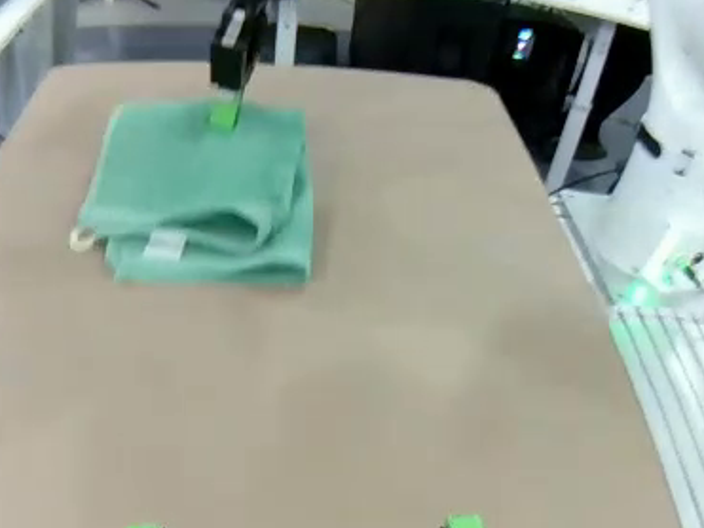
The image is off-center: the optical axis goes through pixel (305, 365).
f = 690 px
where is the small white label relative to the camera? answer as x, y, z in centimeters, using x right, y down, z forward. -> (-11.4, -10.7, 57.0)
